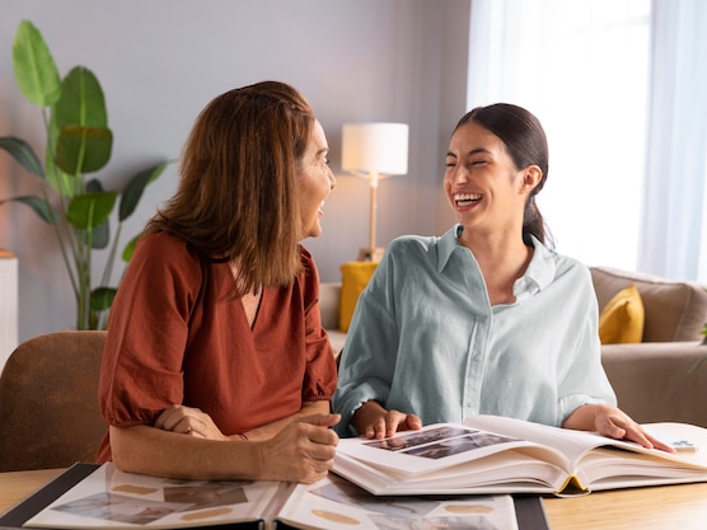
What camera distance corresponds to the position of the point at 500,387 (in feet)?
5.76

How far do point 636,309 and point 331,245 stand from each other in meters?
3.02

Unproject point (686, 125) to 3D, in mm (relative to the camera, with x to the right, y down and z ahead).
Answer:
(1370, -576, 4179)

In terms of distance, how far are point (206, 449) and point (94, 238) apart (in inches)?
167

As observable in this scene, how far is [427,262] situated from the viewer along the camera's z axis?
72.4 inches

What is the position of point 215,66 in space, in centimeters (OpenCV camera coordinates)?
(-78, -112, 574)

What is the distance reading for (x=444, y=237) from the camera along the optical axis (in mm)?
1875

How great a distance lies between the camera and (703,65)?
4104 millimetres

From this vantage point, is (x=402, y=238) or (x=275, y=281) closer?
(x=275, y=281)

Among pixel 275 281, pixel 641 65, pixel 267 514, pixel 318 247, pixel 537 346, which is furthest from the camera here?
pixel 318 247

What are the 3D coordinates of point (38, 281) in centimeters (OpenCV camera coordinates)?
(-167, 9, 541)

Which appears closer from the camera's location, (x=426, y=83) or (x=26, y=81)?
(x=26, y=81)

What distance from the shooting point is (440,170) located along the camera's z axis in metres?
6.39

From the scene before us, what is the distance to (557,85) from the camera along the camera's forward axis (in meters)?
4.99

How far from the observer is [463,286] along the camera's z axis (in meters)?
1.81

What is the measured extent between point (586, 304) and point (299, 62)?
4395 mm

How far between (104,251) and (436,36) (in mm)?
2431

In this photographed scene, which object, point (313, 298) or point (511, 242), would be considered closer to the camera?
point (313, 298)

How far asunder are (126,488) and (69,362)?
1.62ft

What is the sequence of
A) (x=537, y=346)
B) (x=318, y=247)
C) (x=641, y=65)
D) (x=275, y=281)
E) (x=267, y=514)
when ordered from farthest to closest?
1. (x=318, y=247)
2. (x=641, y=65)
3. (x=537, y=346)
4. (x=275, y=281)
5. (x=267, y=514)

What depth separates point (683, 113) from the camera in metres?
4.19

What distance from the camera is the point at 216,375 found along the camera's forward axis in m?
1.39

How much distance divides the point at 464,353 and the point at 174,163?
4115 millimetres
